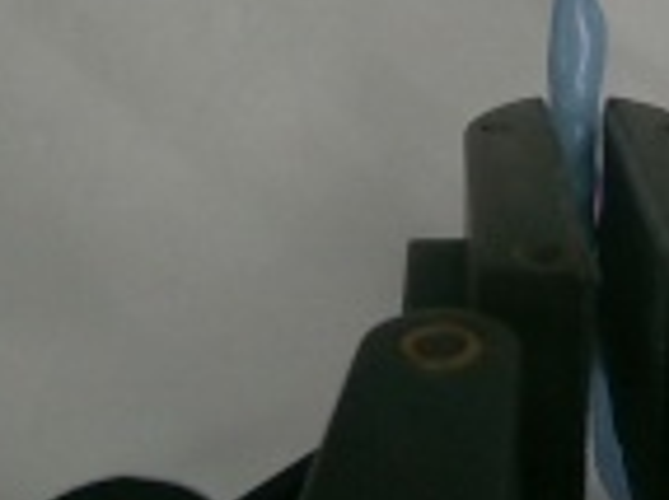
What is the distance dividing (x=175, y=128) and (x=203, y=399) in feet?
0.132

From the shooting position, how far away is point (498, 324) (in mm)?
75

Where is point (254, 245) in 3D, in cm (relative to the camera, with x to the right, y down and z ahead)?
(-1.1, -0.1, 15.2)

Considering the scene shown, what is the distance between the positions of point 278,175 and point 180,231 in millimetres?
16

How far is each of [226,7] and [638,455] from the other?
10.2 centimetres

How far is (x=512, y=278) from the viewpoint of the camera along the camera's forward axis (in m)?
0.078

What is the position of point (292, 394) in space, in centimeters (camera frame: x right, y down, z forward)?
(-0.5, 2.0, 14.8)

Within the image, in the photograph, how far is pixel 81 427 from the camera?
0.153 meters

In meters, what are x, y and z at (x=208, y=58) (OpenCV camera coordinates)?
(-0.019, -0.029, 0.157)

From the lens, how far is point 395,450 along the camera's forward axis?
0.063 metres

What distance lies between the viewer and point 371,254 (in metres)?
0.148

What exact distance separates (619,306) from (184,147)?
3.33 inches

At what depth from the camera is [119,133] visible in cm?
15.8

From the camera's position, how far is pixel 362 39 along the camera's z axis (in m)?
0.153

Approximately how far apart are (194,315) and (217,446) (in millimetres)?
19

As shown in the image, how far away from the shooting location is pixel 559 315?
7.8cm

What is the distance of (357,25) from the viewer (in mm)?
153
